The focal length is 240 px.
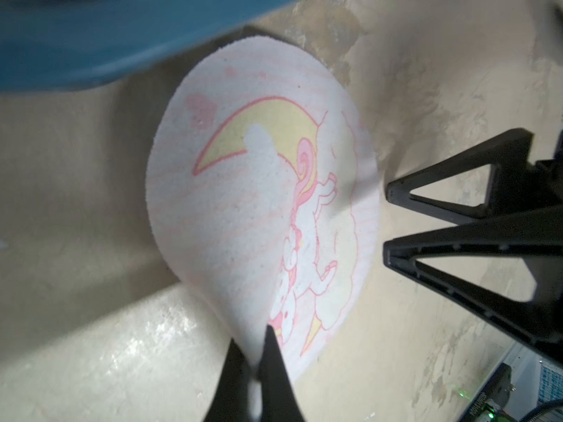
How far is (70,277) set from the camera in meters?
0.087

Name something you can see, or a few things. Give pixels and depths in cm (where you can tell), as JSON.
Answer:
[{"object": "pink unicorn coaster", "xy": [246, 219]}, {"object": "bench", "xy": [45, 182], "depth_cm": 7.9}]

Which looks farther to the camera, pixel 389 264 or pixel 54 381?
pixel 389 264

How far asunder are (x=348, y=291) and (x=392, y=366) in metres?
0.112

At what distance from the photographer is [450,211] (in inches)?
7.04

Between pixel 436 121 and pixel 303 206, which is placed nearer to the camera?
pixel 303 206

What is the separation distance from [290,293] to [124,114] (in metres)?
0.108

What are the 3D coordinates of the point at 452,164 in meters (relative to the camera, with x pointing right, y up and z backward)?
(0.110, 0.029, -0.159)

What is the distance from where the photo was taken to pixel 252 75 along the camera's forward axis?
98 millimetres

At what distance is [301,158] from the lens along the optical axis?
11.9 centimetres

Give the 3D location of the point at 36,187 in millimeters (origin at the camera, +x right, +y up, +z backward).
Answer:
(-87, 8, -77)

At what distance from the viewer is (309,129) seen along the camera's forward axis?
12.3 cm

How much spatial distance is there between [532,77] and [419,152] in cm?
23.9

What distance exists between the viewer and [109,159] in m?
0.087

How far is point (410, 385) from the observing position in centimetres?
24.8

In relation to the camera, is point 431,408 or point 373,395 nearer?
point 373,395

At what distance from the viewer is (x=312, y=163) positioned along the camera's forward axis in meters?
0.127
